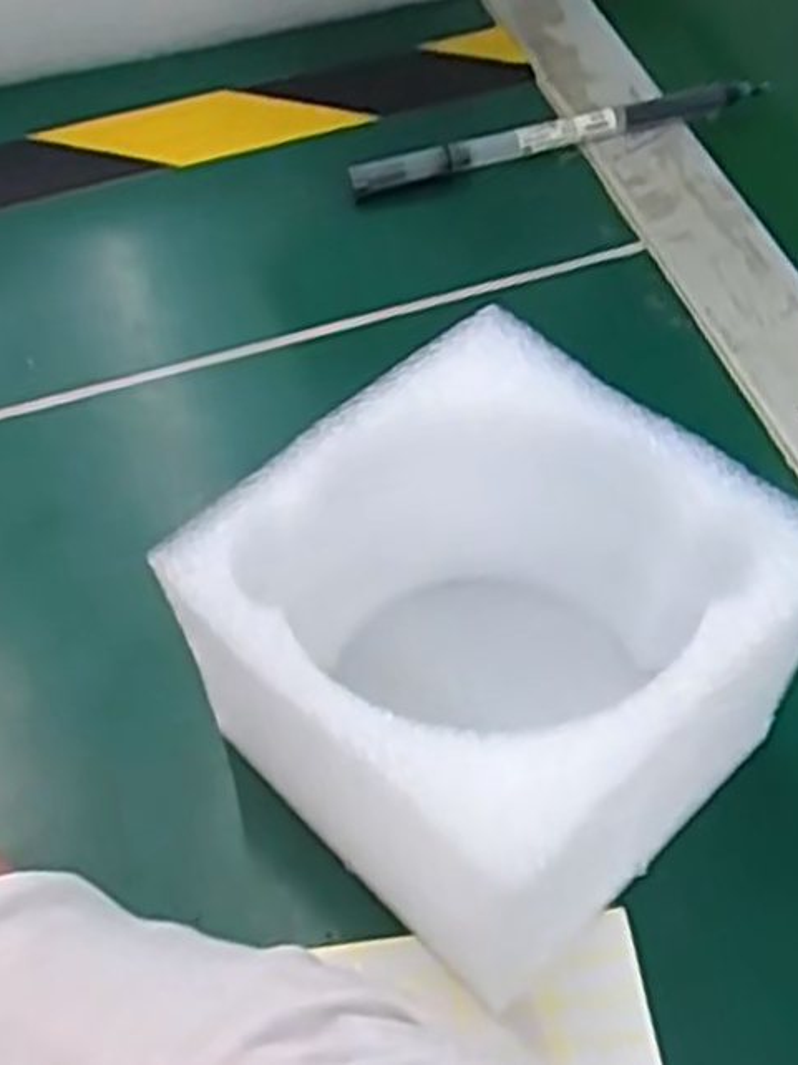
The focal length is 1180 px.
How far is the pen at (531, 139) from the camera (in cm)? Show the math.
Opposite edges: (349, 184), (765, 84)
Real span parallel to the image plane ≈ 15.7 cm
Apparent span = √((765 - 349)² + (184 - 84)²) = 428 px
Depth = focal length × real span / apparent span = 1180 × 15.7 / 428 = 43.3 cm
